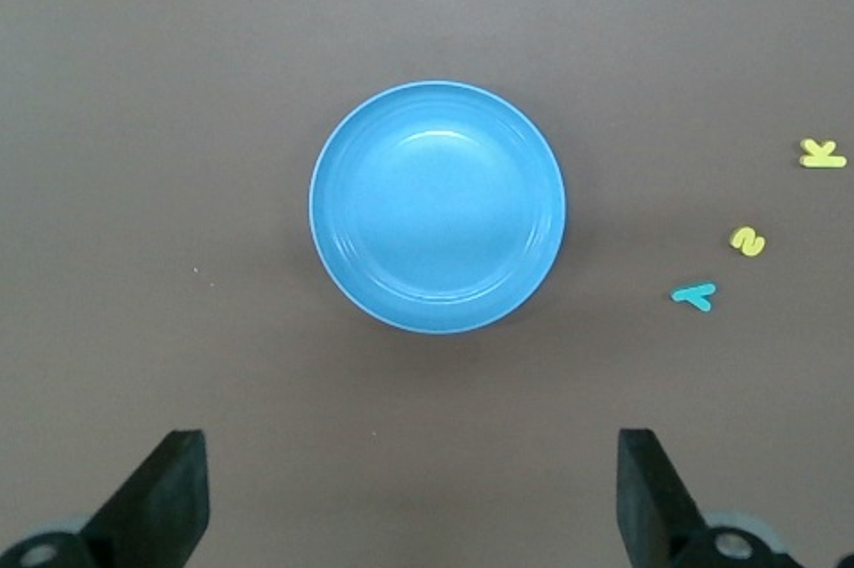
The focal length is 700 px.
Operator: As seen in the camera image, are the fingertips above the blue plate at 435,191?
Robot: No.
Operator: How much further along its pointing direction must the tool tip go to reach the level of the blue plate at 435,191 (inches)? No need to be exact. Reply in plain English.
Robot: The axial distance from the jaws to the blue plate at 435,191 is 15 in.
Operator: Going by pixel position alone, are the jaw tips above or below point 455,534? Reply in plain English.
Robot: The jaw tips appear above point 455,534 in the frame.
